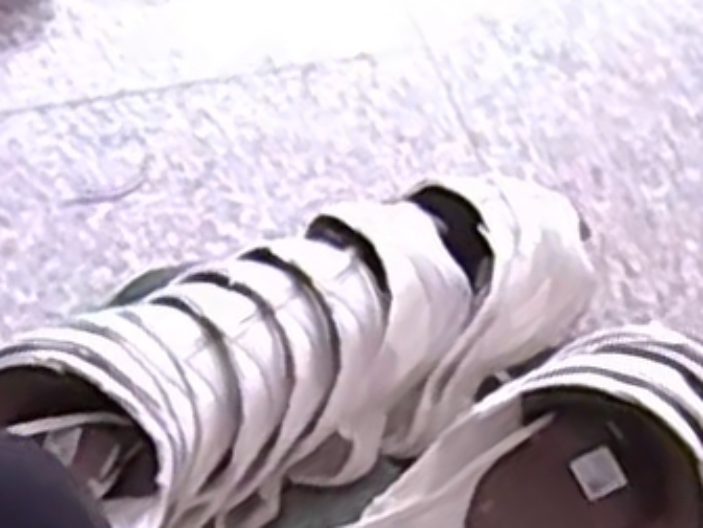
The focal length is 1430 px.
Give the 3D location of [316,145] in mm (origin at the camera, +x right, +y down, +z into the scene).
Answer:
(-28, -94, 1131)

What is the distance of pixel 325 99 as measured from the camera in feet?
3.828

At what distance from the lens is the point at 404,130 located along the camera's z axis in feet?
3.777

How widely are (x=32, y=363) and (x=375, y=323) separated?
0.210 meters

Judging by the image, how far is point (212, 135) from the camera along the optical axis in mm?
1125

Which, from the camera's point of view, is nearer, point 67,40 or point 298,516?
point 298,516

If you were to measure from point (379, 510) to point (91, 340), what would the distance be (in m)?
0.197

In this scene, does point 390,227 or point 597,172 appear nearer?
point 390,227

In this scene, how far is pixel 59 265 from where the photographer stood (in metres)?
1.025

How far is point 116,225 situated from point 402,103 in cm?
26.8

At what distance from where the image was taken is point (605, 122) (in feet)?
3.848

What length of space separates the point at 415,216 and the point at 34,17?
40.6cm

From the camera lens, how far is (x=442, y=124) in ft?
3.793

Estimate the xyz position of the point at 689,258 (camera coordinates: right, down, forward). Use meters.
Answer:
(0.253, -0.004, 1.095)

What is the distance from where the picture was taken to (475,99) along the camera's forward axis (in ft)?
3.874

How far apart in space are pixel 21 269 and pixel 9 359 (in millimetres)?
200

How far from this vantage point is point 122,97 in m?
1.132

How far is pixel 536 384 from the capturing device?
0.852m

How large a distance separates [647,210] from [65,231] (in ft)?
1.456

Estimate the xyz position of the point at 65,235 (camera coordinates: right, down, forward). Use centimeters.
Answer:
(-21.0, -2.1, 103.7)

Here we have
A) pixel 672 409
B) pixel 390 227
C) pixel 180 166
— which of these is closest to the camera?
pixel 672 409

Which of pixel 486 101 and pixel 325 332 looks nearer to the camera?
pixel 325 332

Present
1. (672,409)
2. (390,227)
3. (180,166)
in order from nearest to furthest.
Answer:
(672,409), (390,227), (180,166)
